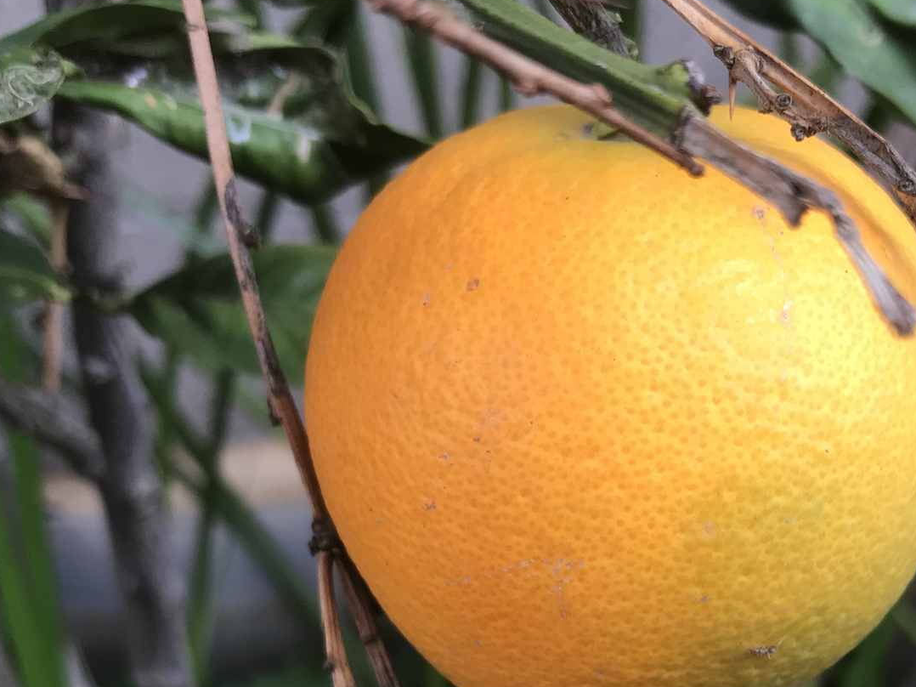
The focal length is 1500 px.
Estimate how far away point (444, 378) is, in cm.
16.6
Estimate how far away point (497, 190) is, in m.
0.169
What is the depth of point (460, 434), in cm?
16.5
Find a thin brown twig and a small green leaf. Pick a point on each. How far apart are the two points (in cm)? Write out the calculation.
Thin brown twig: pixel (287, 407), depth: about 17.9 cm
Small green leaf: pixel (257, 110), depth: about 23.4 cm
Offset in the image plane: about 5.4 cm
Depth offset = 23.4 - 17.9 = 5.5 cm
Distance = sqrt(offset in the image plane^2 + depth offset^2) = sqrt(5.4^2 + 5.5^2) = 7.7 cm
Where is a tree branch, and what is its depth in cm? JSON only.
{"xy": [161, 632], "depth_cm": 29.3}
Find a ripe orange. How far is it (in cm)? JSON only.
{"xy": [627, 422], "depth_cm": 16.1}
